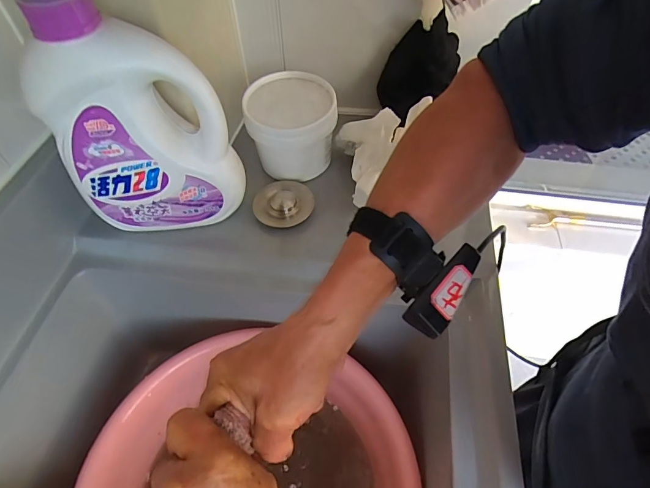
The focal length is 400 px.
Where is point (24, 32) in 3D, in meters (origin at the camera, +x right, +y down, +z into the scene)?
(-0.271, -0.190, 0.361)

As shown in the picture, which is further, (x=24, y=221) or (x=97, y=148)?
(x=24, y=221)

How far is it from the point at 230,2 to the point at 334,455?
2.136ft

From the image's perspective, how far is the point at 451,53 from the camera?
56.6 centimetres

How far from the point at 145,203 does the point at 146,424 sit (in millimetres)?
280

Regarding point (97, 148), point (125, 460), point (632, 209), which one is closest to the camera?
point (97, 148)

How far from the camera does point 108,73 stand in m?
0.382

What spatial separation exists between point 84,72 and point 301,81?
0.280 m

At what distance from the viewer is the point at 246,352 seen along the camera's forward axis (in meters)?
0.269

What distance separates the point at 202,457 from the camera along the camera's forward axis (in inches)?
8.89

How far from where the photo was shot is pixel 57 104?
0.396 meters

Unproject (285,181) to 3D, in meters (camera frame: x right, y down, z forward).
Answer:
(-0.056, -0.090, 0.576)

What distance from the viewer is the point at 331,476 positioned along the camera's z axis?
1.686ft

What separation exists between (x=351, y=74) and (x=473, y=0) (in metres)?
0.301

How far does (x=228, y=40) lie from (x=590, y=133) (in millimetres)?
542

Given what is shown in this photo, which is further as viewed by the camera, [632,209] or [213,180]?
[632,209]

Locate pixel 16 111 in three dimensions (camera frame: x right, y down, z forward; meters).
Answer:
(-0.353, -0.151, 0.460)

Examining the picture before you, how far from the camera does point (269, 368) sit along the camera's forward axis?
0.256 meters

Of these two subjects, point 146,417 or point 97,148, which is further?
point 146,417

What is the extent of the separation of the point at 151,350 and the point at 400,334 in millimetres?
397

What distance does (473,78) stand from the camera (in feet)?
0.898

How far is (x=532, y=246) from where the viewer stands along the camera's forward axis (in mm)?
902

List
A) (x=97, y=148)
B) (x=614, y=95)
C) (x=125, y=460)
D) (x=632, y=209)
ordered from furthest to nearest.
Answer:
(x=632, y=209)
(x=125, y=460)
(x=97, y=148)
(x=614, y=95)
